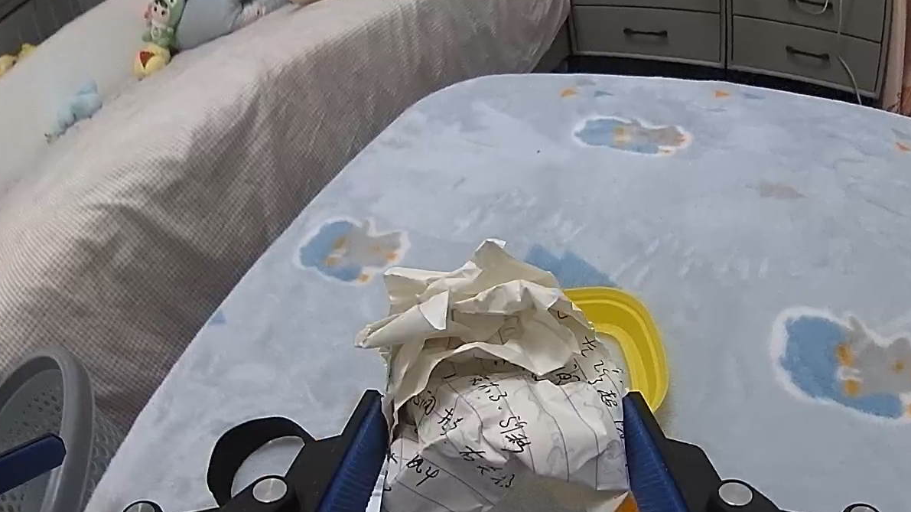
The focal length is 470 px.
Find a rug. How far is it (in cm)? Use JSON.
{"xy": [808, 244], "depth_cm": 22.1}
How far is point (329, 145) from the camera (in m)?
0.625
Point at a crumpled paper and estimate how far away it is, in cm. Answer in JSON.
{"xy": [494, 381], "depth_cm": 10.8}
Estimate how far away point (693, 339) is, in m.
0.199
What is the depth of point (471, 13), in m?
0.833
